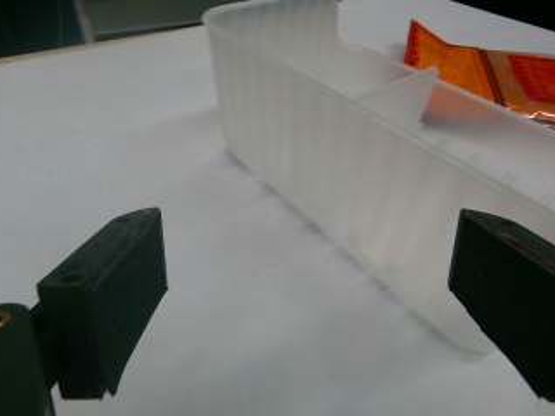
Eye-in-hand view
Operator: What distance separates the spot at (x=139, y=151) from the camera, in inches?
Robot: 11.0 in
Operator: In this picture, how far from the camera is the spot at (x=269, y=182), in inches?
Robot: 9.8 in
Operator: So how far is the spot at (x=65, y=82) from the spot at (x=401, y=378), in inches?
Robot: 14.5 in
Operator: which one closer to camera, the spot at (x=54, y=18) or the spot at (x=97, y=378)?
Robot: The spot at (x=97, y=378)
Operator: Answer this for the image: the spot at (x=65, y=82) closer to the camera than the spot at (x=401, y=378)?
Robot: Nope
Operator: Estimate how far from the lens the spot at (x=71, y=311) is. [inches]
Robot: 2.5 in
